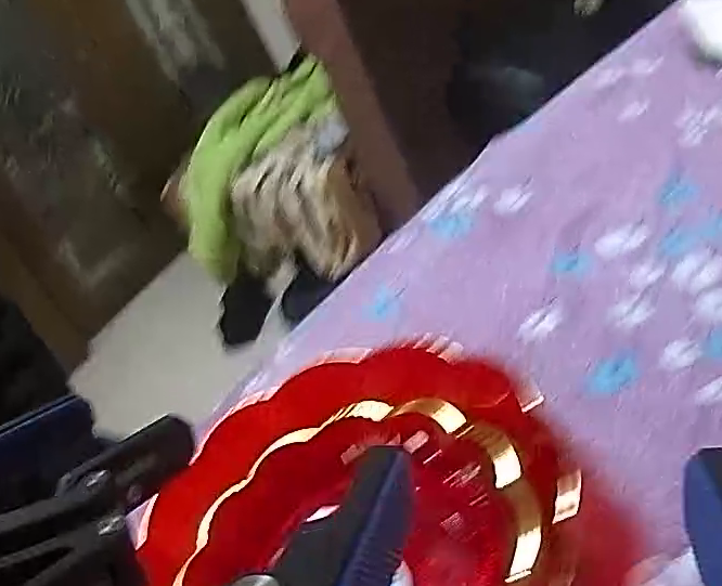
> I'd like the distance from the camera to pixel (446,252).
(1) 420 millimetres
(2) 242 millimetres
(1) 420 millimetres
> I'd like the distance from the camera to pixel (606,559).
(1) 62 millimetres
(2) 114 millimetres
(3) 212 millimetres
(3) 212 millimetres
> I'd like the distance from the camera to pixel (250,60).
(1) 6231 millimetres
(2) 3447 millimetres
(2) 3447 millimetres
> I'd like the distance from the camera to pixel (498,549).
(1) 827 millimetres
(2) 425 millimetres
(3) 1610 millimetres
(4) 218 millimetres
(4) 218 millimetres
> I'd like the distance from the camera to pixel (366,229).
(1) 2846 millimetres
(2) 1764 millimetres
(3) 4591 millimetres
(2) 1764 millimetres
> I'd like the distance from the camera to pixel (529,146).
(1) 267 millimetres
(2) 480 millimetres
(2) 480 millimetres
> What is the depth value of pixel (563,3)?
(1) 1562 millimetres
(2) 209 millimetres
(3) 408 millimetres
(4) 799 millimetres
(1) 1562 millimetres
